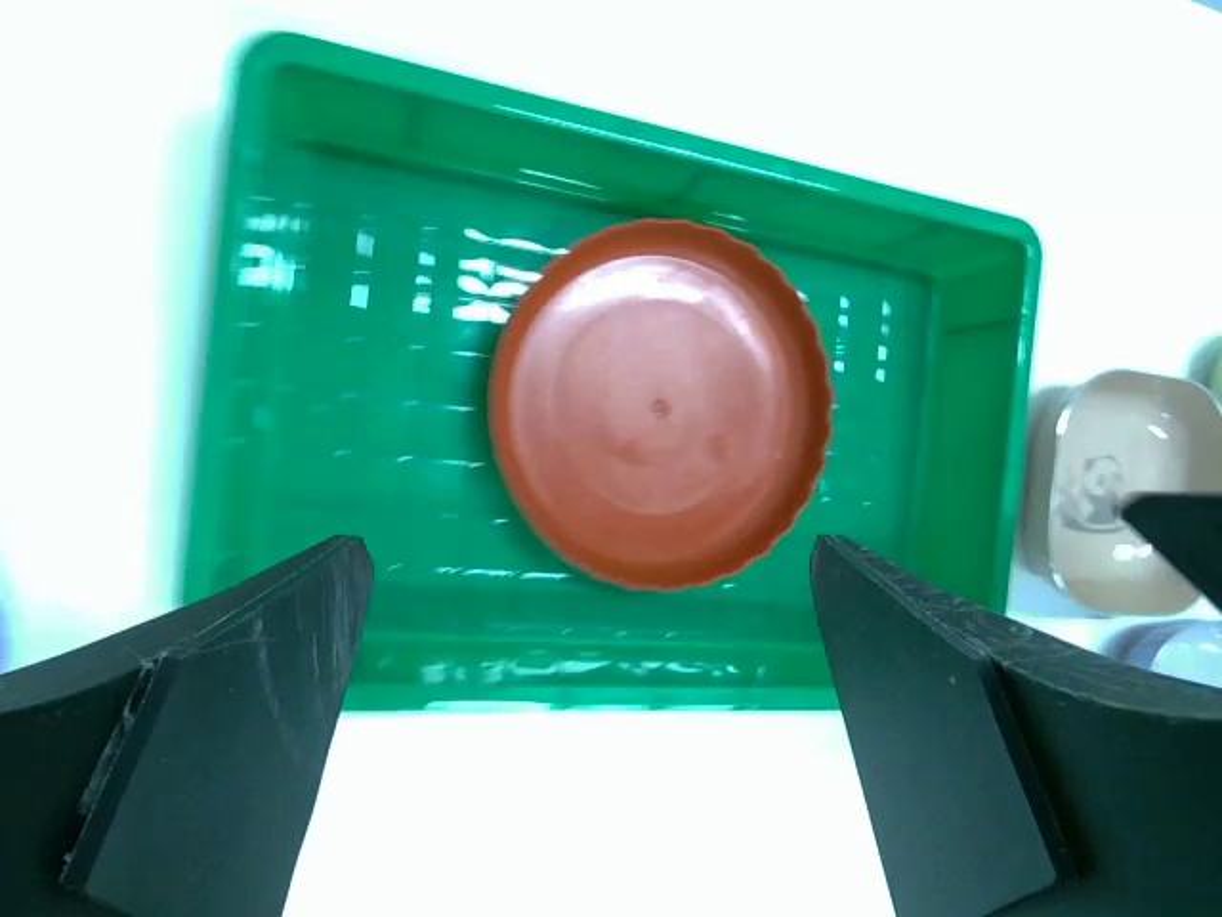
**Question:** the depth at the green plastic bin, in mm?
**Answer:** 345 millimeters

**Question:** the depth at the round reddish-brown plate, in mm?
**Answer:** 371 millimeters

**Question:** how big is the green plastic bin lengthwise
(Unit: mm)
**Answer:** 370 millimeters

